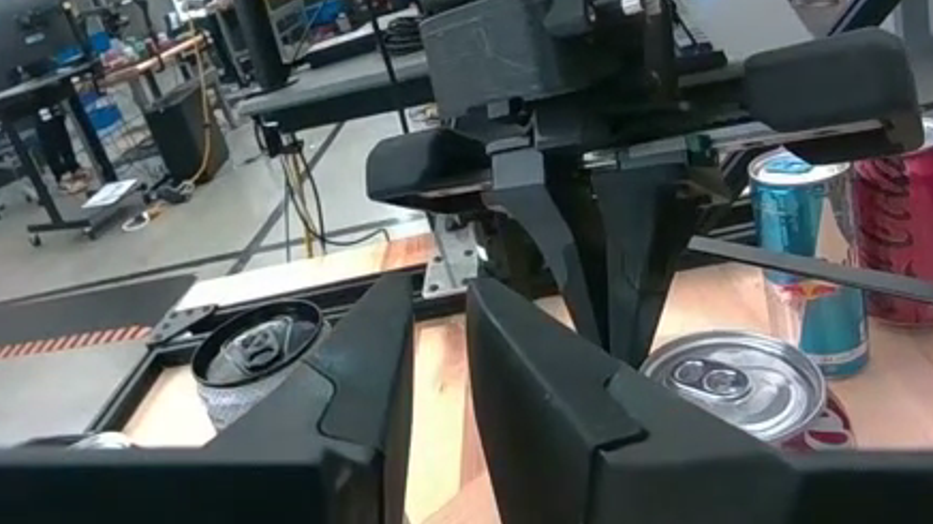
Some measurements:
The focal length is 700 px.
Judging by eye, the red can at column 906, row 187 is 40.0 cm from the camera.
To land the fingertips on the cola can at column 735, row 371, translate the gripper 10.5 cm right, 7.7 cm down and 9.2 cm forward.
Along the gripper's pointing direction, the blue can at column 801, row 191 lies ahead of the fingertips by 26.3 cm.
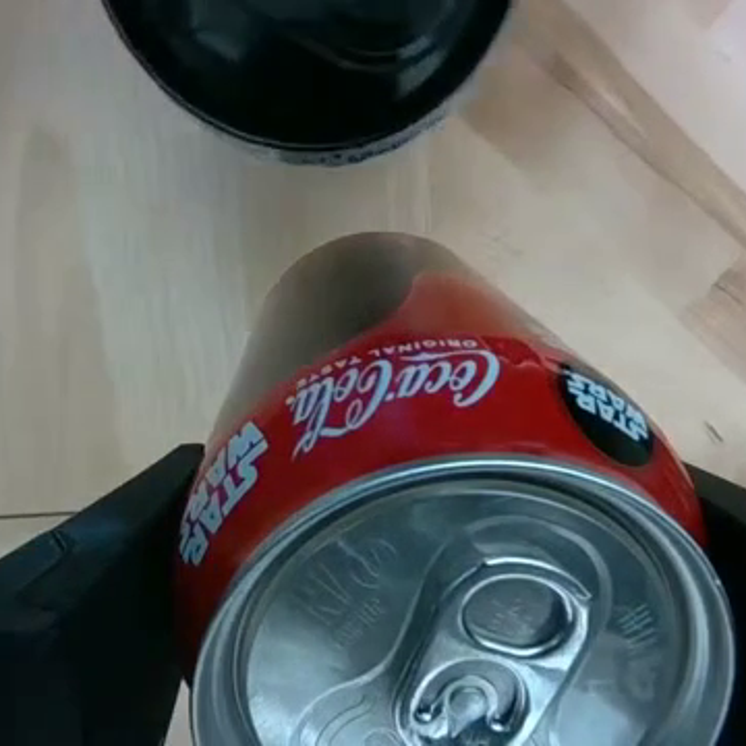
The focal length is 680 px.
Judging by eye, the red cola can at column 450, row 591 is 6.8 cm from the camera.
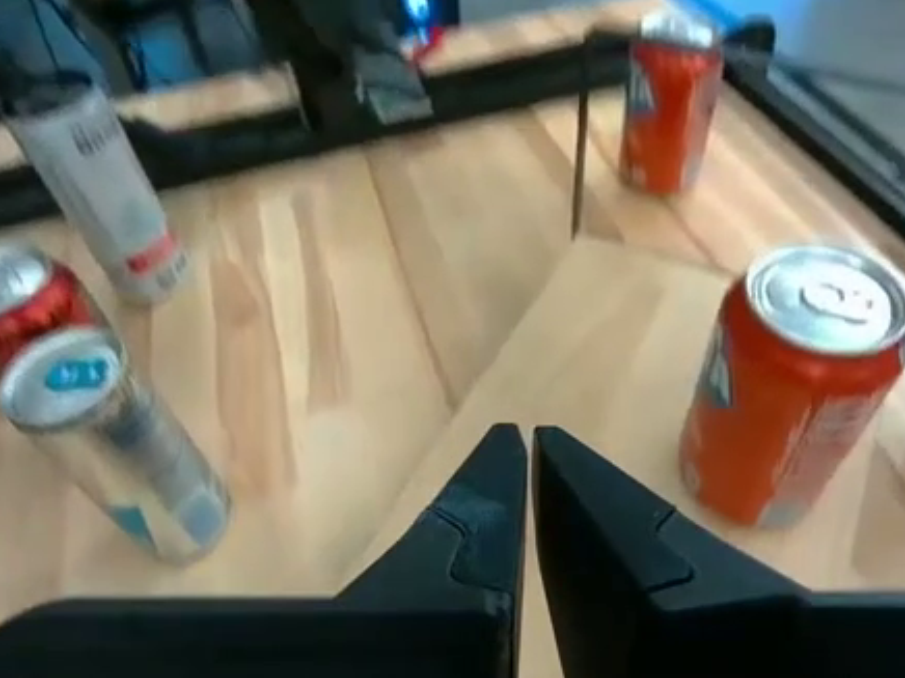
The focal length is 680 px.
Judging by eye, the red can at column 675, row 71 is 46.3 cm from the camera.
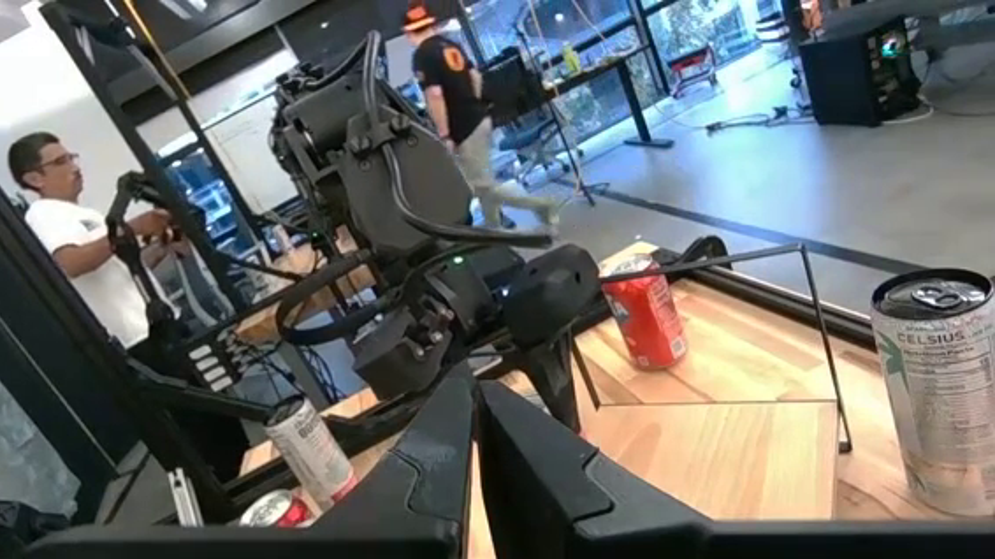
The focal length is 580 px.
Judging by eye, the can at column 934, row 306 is 30.3 cm from the camera.
